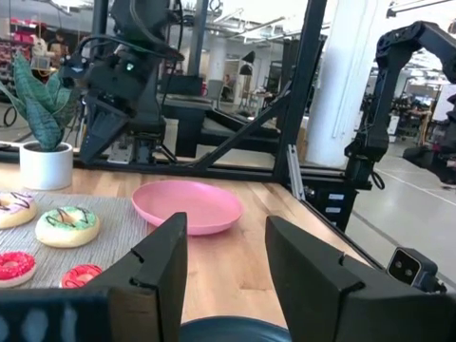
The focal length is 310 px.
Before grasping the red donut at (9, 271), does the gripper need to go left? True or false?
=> true
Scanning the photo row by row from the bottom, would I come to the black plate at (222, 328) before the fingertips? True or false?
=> true
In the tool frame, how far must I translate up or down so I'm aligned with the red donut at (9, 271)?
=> down: 15.3 centimeters
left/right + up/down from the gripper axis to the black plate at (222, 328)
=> right: 0.9 centimeters; down: 18.8 centimeters
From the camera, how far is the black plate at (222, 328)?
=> around 29.9 centimeters
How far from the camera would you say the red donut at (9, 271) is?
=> around 32.5 centimeters
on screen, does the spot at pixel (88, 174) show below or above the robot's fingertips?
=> above
